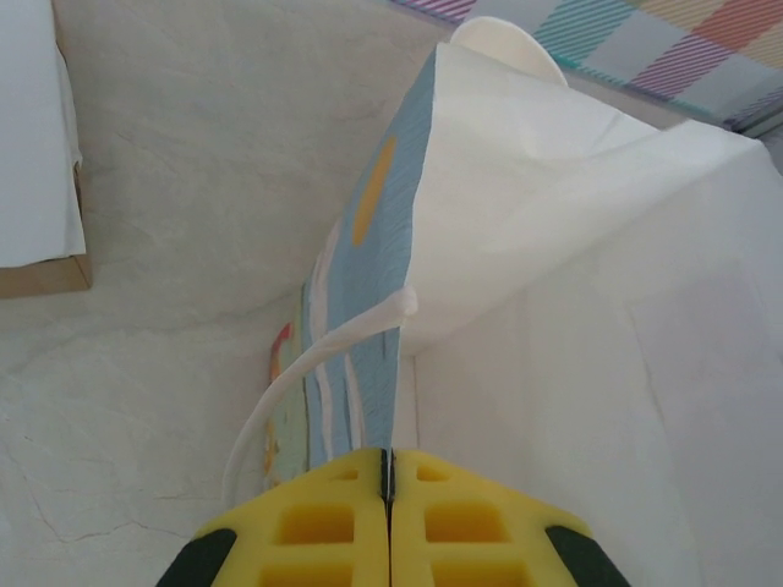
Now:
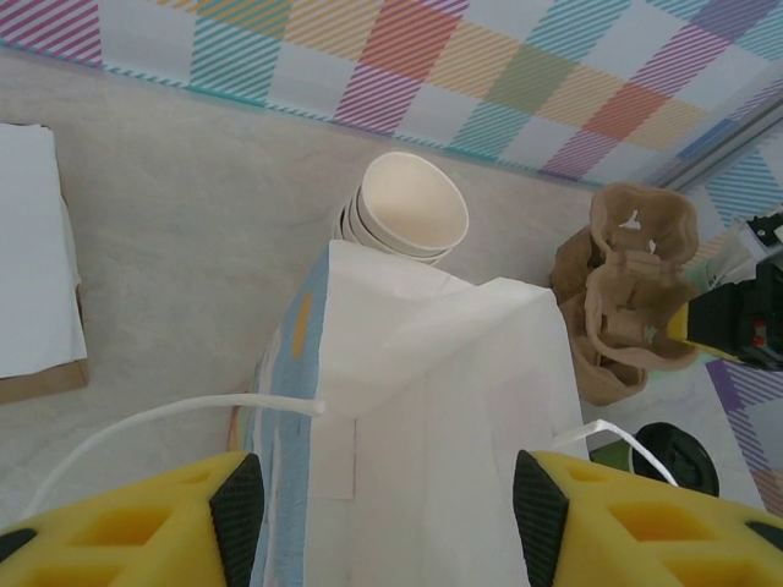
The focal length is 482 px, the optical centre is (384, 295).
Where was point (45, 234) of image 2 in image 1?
[35, 92]
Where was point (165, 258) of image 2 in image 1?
[187, 144]
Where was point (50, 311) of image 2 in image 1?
[41, 191]
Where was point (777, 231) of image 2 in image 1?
out of view
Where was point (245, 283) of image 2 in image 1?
[280, 183]
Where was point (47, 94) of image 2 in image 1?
out of view
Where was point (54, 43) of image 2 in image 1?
out of view
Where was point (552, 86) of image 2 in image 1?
out of view
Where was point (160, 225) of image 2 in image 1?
[182, 104]
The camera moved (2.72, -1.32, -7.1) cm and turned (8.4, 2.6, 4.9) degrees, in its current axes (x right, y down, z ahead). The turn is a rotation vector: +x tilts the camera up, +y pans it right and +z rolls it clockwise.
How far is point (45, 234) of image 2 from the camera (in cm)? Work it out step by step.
Match in image 1: (35, 92)
Lens distortion: small
Corrected for the turn = (35, 92) rotated by (-8.4, -2.6, -4.9) degrees = (4, 196)
Parallax in x = 4 - 45 = -41 px
Pixels from centre = 4 - 384 = -380 px
Depth = (focal length * move right - pixels from centre * move ahead) / parallax = (482 * 2.72 - (-380) * (-7.1)) / (-41) = (1311.04 - 2698) / (-41) = -1386.96 / (-41) = 33.8 cm
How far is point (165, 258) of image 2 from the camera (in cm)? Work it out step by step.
Match in image 1: (187, 144)
Lens distortion: small
Corrected for the turn = (187, 144) rotated by (-8.4, -2.6, -4.9) degrees = (159, 234)
Parallax in y = 234 - 258 = -24 px
Pixels from centre = 234 - 295 = -61 px
Depth = (focal length * move down - pixels from centre * move ahead) / parallax = (482 * (-1.32) - (-61) * (-7.1)) / (-24) = (-636.24 - 433.1) / (-24) = -1069.34 / (-24) = 44.6 cm
